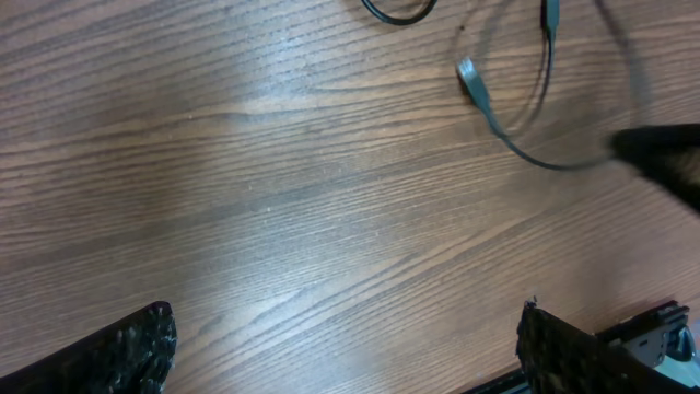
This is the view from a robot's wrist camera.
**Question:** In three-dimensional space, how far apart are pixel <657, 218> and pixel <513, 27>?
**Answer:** ~0.319 meters

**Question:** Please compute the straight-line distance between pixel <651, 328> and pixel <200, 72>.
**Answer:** 0.590 meters or so.

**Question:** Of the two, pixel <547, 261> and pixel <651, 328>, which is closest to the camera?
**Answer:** Pretty sure it's pixel <547, 261>.

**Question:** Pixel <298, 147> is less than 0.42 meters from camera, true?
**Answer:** yes

